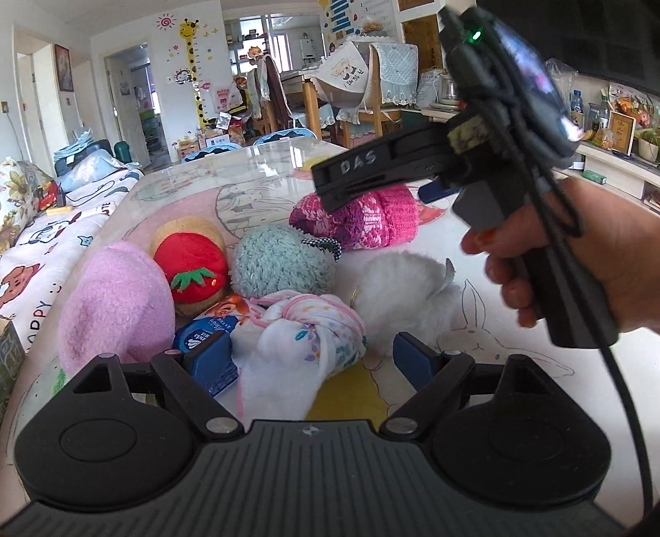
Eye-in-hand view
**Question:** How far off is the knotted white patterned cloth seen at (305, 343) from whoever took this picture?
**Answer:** It's roughly 11.7 cm from the lens.

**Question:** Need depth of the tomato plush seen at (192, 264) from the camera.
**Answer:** I'd estimate 19.5 cm.

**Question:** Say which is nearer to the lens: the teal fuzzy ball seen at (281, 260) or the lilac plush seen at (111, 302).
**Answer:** The lilac plush, I think.

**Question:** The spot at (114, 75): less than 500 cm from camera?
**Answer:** yes

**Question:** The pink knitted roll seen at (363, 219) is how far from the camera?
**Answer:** The depth is 23.5 cm.

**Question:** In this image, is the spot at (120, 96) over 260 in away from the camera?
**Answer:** no

